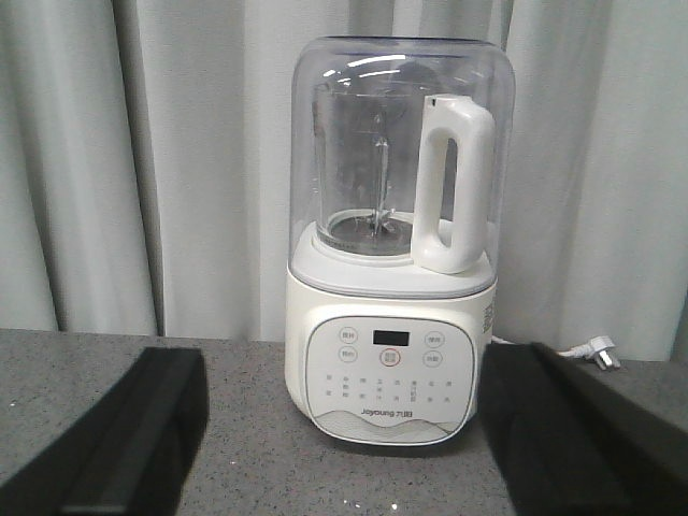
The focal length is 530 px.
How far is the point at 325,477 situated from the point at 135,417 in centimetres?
43.5

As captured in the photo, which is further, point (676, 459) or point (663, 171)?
point (663, 171)

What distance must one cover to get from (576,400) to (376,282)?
1.210ft

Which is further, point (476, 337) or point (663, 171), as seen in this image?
point (663, 171)

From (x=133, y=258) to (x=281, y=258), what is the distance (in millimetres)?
182

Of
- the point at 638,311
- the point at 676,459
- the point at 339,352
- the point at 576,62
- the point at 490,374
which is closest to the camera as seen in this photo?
the point at 676,459

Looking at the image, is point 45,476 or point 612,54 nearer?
point 45,476

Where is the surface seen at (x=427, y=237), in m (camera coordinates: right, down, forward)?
(0.077, -0.003, 0.484)

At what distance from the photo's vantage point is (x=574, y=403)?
8.8 cm

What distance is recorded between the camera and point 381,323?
44.7cm

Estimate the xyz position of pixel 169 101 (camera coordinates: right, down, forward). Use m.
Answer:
(-0.185, -0.149, 0.574)

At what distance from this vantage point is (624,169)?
0.597 meters

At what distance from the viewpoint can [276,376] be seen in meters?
0.614

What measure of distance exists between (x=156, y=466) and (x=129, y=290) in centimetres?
63.6

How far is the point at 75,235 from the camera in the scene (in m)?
0.668

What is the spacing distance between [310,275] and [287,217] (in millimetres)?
163

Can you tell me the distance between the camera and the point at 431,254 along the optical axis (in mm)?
479

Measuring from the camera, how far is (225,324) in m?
0.681

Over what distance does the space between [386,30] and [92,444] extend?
56.0 centimetres

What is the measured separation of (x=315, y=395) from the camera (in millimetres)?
478

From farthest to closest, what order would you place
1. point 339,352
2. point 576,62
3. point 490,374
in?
point 576,62 > point 339,352 > point 490,374

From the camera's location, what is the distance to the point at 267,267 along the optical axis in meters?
0.645

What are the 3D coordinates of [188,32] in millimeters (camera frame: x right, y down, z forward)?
(-159, -215, 558)
